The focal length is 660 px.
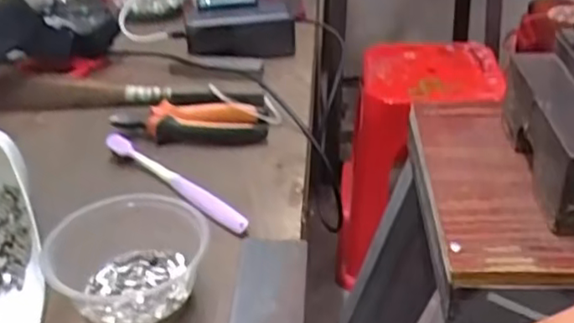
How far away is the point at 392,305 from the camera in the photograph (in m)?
0.960

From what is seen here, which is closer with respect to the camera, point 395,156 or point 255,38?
point 255,38

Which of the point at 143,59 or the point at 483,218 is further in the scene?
the point at 143,59

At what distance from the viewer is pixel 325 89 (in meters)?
1.791

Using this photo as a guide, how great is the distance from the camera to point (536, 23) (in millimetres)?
1712

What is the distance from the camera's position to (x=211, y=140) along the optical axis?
2.103 ft

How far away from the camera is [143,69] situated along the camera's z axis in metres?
0.809

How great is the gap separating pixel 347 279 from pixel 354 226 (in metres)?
0.180

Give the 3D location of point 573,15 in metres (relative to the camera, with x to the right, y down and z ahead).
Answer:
(0.734, -0.375, 1.700)

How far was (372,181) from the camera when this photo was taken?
1571mm

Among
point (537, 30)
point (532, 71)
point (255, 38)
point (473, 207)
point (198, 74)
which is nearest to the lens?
point (473, 207)

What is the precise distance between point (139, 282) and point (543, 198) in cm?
35.6

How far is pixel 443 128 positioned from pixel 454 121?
0.026 meters

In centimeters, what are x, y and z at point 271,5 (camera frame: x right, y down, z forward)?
(-2.0, -19.3, 82.2)

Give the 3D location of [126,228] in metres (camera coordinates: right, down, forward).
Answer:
(-0.126, 0.052, 0.523)

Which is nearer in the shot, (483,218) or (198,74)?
(483,218)

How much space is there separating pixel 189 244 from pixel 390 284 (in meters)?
0.494

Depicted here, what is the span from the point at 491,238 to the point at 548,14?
1316mm

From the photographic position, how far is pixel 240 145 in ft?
2.106

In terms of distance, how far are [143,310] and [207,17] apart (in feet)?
1.747

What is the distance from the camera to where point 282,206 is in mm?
553

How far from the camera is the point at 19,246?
49.7 centimetres

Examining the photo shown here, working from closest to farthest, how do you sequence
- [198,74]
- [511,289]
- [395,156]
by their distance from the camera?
[511,289] < [198,74] < [395,156]
